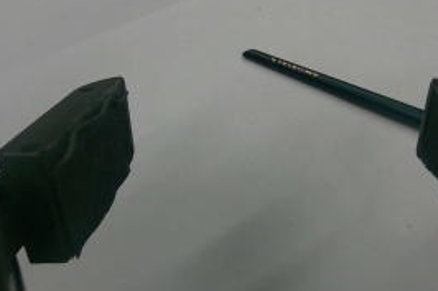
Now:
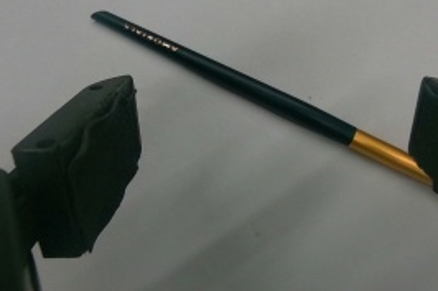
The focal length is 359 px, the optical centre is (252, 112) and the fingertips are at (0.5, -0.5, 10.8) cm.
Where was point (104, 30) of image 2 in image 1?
[252, 64]
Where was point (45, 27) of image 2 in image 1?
[205, 62]
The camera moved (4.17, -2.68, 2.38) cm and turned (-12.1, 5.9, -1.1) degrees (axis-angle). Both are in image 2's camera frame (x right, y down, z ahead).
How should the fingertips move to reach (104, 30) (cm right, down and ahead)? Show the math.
Match in image 1: (252, 64)
Lens distortion: small
Corrected for the turn = (252, 64) rotated by (12.1, -5.9, 1.1) degrees = (216, -18)
Disparity in x = 216 - 104 = 112 px
Pixels from centre = 216 - 252 = -36 px
Depth = (focal length * move right - pixels from centre * move ahead) / disparity = (359 * 4.17 - (-36) * 2.38) / 112 = (1497.03 - (-85.68)) / 112 = 1582.71 / 112 = 14.1 cm
Right of the camera = (x - centre x) * depth / focal length = (104 - 252) * 14.1 / 359 = -5.8 cm
Down from the camera = (y - centre y) * depth / focal length = (30 - 112) * 14.1 / 359 = -3.2 cm
Offset = (right, down, depth) - fingertips = (-5.8, -3.2, 14.1) - (0.5, -0.5, 10.8) = (-6.3, -2.7, 3.3) cm
If I closed now, would that point be between the fingertips? no
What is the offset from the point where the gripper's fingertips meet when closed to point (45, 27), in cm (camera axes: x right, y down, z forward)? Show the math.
Match in image 1: (205, 62)
Lens distortion: small
Corrected for the turn = (205, 62) rotated by (12.1, -5.9, 1.1) degrees = (165, -22)
Disparity in x = 165 - 45 = 120 px
Pixels from centre = 165 - 252 = -87 px
Depth = (focal length * move right - pixels from centre * move ahead) / disparity = (359 * 4.17 - (-87) * 2.38) / 120 = (1497.03 - (-207.06)) / 120 = 1704.09 / 120 = 14.2 cm
Right of the camera = (x - centre x) * depth / focal length = (45 - 252) * 14.2 / 359 = -8.2 cm
Down from the camera = (y - centre y) * depth / focal length = (27 - 112) * 14.2 / 359 = -3.4 cm
Offset = (right, down, depth) - fingertips = (-8.2, -3.4, 14.2) - (0.5, -0.5, 10.8) = (-8.7, -2.9, 3.4) cm
If I closed now, would that point be between the fingertips? no
